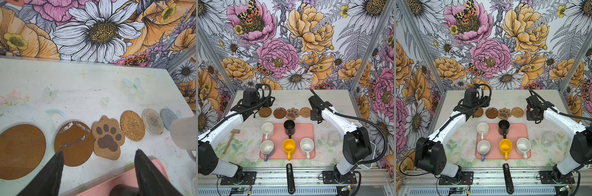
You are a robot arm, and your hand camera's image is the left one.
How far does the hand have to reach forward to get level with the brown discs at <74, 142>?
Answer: roughly 15.5 cm
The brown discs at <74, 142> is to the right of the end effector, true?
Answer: no
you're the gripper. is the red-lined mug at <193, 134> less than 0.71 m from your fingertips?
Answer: yes
